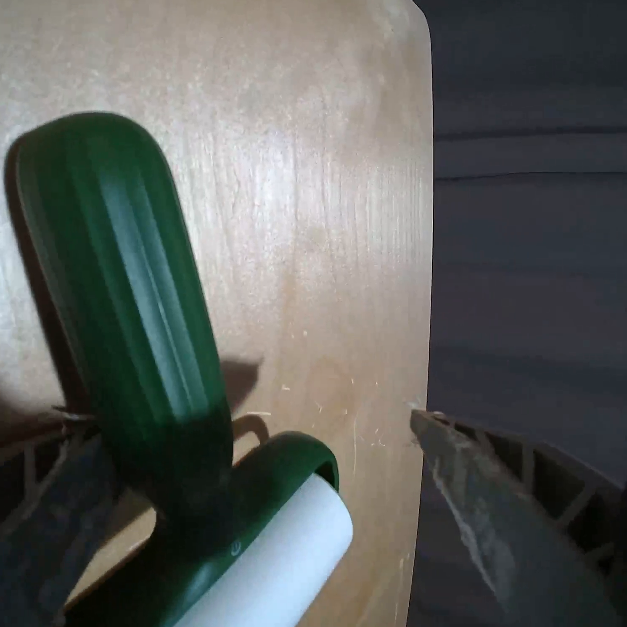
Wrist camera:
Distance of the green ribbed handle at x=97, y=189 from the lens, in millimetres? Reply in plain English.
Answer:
The distance from the camera to the green ribbed handle at x=97, y=189 is 72 mm.
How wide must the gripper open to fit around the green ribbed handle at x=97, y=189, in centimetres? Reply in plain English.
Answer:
Edge to edge, the green ribbed handle at x=97, y=189 spans 3.0 cm.
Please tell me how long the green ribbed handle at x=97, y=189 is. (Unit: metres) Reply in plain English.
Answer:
Physically, the green ribbed handle at x=97, y=189 is about 0.091 m in length.
